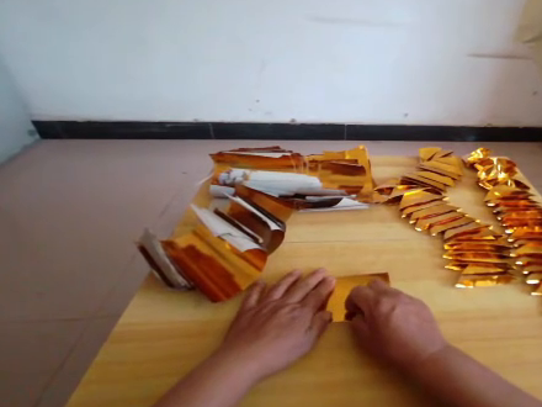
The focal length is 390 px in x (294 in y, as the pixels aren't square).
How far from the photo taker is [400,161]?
73.1 cm

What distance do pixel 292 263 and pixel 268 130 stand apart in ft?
4.658

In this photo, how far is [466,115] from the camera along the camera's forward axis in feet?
5.369

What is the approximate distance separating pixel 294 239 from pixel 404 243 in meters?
0.162

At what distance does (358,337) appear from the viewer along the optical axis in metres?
0.422

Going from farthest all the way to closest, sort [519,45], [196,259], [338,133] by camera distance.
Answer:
[338,133]
[519,45]
[196,259]

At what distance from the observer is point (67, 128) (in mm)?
1992

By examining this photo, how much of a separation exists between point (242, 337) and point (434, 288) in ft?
0.745

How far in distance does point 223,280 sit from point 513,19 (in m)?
1.638

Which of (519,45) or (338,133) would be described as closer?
(519,45)

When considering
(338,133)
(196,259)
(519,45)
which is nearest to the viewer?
(196,259)

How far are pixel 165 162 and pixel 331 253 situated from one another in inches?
57.39

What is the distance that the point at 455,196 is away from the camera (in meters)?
0.622

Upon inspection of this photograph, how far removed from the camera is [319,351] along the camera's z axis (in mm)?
448

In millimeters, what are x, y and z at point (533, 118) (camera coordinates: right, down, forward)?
(1263, -534, 1591)

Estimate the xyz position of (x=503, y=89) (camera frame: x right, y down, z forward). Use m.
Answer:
(1.042, -0.680, 1.501)

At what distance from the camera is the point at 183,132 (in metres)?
1.918

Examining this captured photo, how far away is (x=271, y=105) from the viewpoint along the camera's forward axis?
5.727 ft

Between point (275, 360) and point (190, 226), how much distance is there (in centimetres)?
27.7

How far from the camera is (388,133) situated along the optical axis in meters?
1.819

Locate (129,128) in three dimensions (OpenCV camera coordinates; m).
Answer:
(-0.599, -0.457, 1.946)

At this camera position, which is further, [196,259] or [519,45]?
[519,45]
